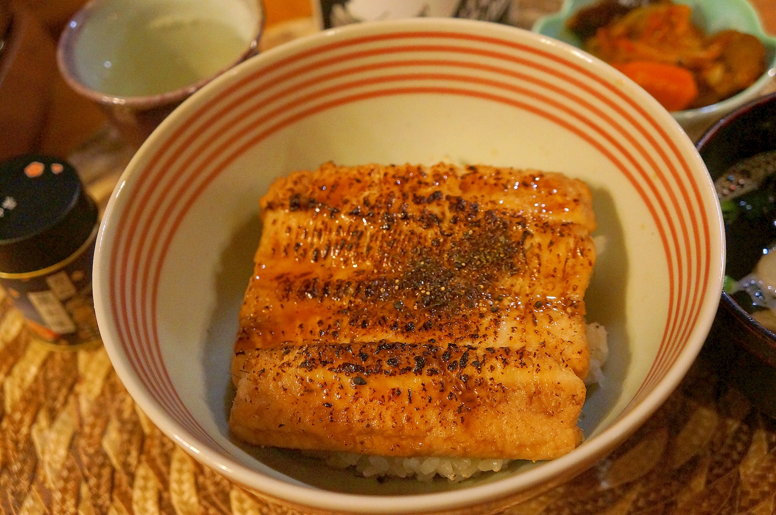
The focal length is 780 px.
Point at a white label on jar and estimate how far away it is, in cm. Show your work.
Pixel: (52, 311)
Edge pixels: (33, 291), (70, 332)
Size in the image = √((70 − 33)² + (332 − 291)²) = 55 px
True size ≈ 1.6 cm
Depth = focal length × true size ÷ size in the image = 780 × 1.6 ÷ 55 = 22.7 cm
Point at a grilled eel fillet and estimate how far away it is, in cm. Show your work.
Pixel: (416, 312)
Edge pixels: (236, 343), (586, 284)
Size in the image = √((586 − 236)² + (343 − 284)²) = 355 px
True size ≈ 8.8 cm
Depth = focal length × true size ÷ size in the image = 780 × 8.8 ÷ 355 = 19.3 cm
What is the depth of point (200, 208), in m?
0.216
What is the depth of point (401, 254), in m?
0.204
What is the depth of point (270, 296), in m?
0.202
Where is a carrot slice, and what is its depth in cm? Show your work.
Pixel: (662, 82)
Edge pixels: (614, 64), (694, 97)
Size in the image = √((694 − 614)² + (97 − 64)²) = 87 px
True size ≈ 3.0 cm
Depth = focal length × true size ÷ size in the image = 780 × 3.0 ÷ 87 = 26.9 cm
